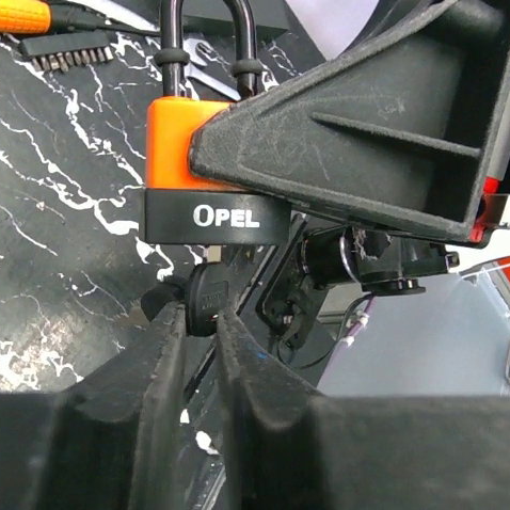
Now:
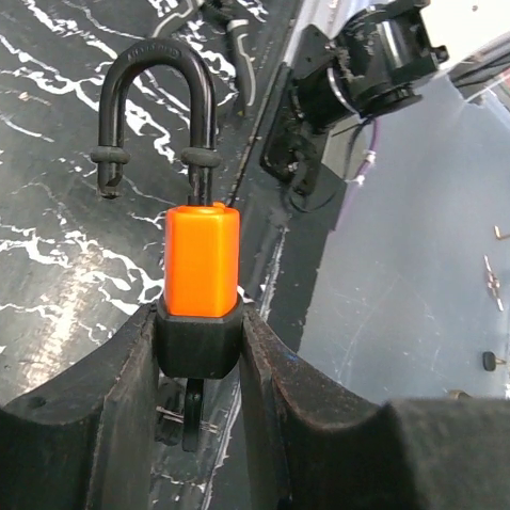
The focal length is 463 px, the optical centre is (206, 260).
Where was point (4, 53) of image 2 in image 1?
[34, 161]
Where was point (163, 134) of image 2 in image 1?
[168, 266]
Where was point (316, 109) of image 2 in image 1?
[321, 268]
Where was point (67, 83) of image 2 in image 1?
[87, 200]
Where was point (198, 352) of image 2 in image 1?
moved
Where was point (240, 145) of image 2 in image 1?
[241, 285]
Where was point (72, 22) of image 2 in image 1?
[107, 143]
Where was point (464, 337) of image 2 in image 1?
out of view
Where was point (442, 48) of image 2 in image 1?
[454, 253]
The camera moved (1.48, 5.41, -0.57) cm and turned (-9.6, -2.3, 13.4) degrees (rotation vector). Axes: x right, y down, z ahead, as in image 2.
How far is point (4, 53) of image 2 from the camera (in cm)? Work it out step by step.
Match in image 1: (34, 161)
Lens distortion: small
With the camera's turn undone = (34, 161) rotated by (9.6, 2.3, -13.4) degrees = (20, 122)
Disparity in y = 122 - 53 = 69 px
Pixels from centre = 122 - 260 = -138 px
Depth = (focal length * move down - pixels from centre * move ahead) / disparity = (463 * 5.41 - (-138) * (-0.57)) / 69 = (2504.83 - 78.66) / 69 = 2426.17 / 69 = 35.2 cm
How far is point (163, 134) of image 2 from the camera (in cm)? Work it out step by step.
Match in image 1: (168, 266)
Lens distortion: small
With the camera's turn undone = (168, 266) rotated by (9.6, 2.3, -13.4) degrees = (180, 195)
Disparity in y = 195 - 134 = 61 px
Pixels from centre = 195 - 260 = -65 px
Depth = (focal length * move down - pixels from centre * move ahead) / disparity = (463 * 5.41 - (-65) * (-0.57)) / 61 = (2504.83 - 37.05) / 61 = 2467.78 / 61 = 40.5 cm
